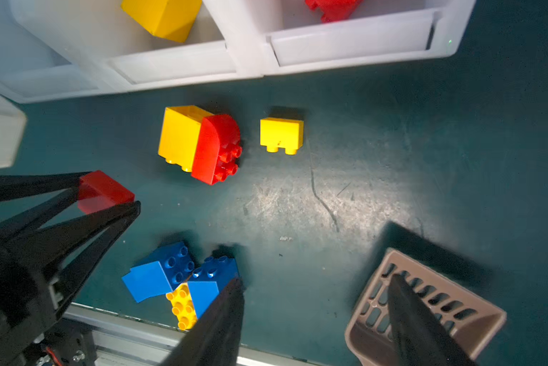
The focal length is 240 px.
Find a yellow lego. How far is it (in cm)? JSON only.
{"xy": [281, 132], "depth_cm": 18.8}
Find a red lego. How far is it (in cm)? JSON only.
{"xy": [219, 150], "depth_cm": 18.6}
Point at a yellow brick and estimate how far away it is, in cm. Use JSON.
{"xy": [181, 301], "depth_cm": 23.7}
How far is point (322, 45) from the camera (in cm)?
14.5
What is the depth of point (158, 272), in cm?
22.3
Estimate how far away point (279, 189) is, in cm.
21.4
